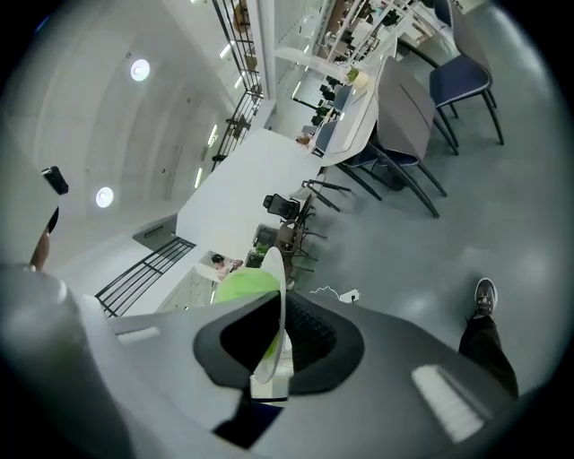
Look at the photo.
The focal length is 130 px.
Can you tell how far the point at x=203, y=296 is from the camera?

4.47 m

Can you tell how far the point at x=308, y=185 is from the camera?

1.85 m

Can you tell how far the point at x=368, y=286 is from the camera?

1.04 m

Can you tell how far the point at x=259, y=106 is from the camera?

4.11 m

